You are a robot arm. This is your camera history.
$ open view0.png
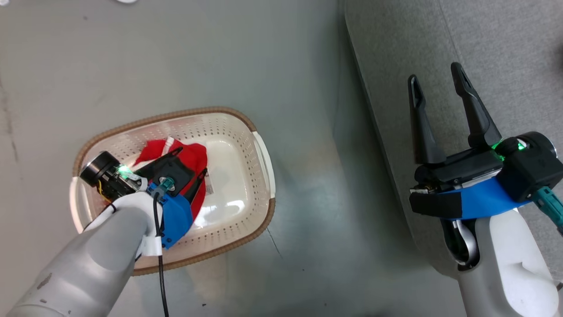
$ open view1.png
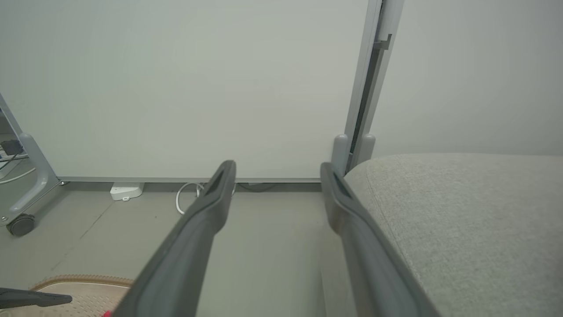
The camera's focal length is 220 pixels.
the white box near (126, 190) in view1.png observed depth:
72 centimetres.
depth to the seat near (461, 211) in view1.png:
22 centimetres.
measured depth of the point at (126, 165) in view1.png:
68 centimetres.
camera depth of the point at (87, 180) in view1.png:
71 centimetres.
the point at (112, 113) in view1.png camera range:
58 centimetres.
